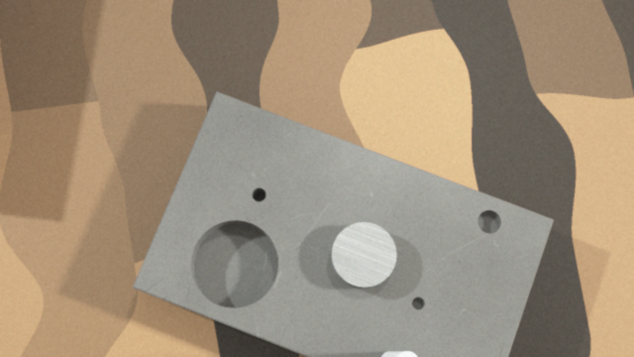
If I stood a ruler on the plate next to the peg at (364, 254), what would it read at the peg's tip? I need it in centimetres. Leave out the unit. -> 0.8
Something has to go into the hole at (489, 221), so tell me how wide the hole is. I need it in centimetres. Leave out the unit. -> 0.9
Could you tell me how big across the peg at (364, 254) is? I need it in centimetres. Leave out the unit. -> 2.3
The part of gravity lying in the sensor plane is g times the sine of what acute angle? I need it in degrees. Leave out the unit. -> 12
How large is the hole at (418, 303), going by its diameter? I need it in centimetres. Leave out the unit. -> 0.5
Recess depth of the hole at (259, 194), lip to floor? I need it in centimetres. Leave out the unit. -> 0.9
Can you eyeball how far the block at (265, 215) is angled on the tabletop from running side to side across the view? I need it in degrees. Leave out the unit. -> 21
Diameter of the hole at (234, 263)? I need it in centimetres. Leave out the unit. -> 3.1
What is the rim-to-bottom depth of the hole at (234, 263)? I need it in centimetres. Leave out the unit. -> 0.9
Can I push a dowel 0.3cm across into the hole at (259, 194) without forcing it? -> Yes
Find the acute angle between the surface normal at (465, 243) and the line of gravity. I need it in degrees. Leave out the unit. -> 0
